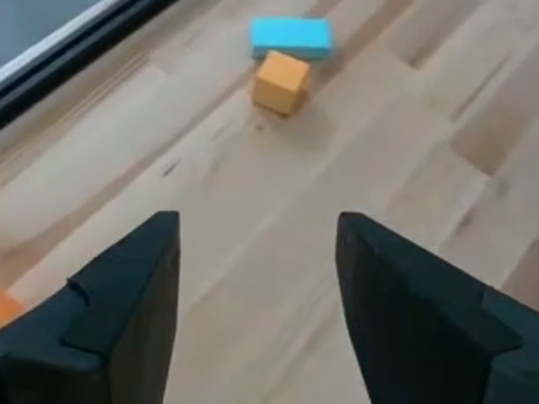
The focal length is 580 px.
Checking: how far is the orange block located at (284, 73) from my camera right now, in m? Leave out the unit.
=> 0.410
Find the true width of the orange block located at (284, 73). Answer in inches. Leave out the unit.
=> 1.4
